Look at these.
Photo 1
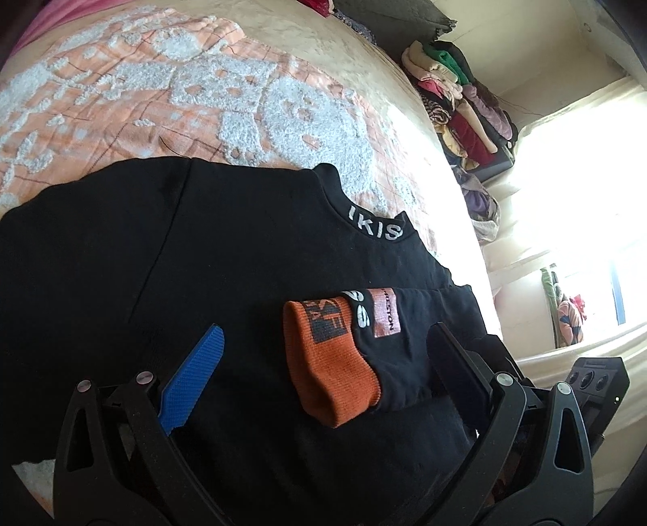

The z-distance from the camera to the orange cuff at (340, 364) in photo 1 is 14.8 cm.
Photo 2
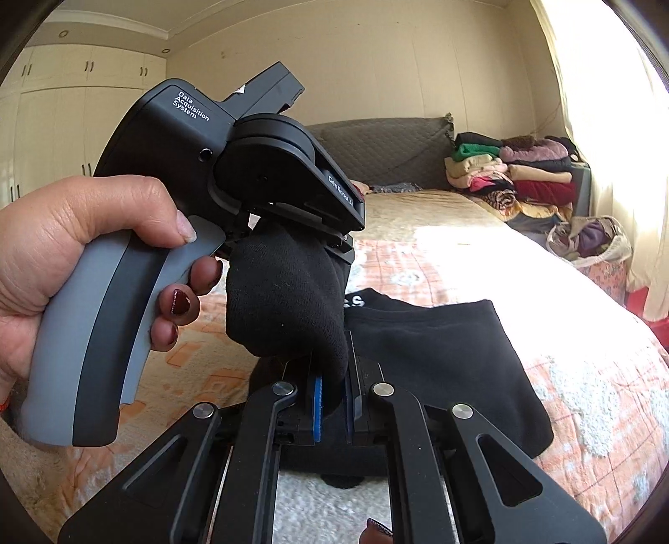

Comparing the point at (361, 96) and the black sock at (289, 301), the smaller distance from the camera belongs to the black sock at (289, 301).
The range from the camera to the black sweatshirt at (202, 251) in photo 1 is 13.1 cm.
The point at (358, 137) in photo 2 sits 181.8 cm from the camera.
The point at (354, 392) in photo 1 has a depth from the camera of 14.0 cm.
